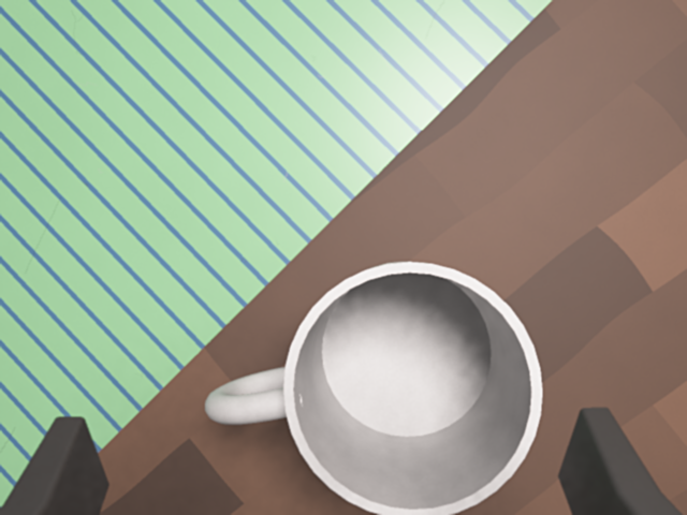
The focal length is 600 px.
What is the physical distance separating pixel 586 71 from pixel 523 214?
0.222 ft

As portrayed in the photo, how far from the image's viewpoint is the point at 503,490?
263mm

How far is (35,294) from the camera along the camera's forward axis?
0.922ft

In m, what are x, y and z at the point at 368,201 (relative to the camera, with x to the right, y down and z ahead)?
(0.011, -0.025, 0.268)

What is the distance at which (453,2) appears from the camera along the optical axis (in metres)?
0.265

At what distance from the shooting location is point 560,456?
261mm

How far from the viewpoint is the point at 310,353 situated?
226 millimetres

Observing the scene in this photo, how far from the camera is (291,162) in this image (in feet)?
0.889

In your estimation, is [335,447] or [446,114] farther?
[446,114]

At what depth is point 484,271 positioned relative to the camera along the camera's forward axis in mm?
264

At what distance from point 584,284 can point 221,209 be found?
16.4cm

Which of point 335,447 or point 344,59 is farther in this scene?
point 344,59

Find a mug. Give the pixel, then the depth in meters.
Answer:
(403, 391), 0.263 meters

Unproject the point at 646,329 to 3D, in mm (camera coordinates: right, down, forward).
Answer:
(131, 31, 258)

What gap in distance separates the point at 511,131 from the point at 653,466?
6.18 inches

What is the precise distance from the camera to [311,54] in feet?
0.887

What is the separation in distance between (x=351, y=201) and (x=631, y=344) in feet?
0.448

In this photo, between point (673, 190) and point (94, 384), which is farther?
point (94, 384)
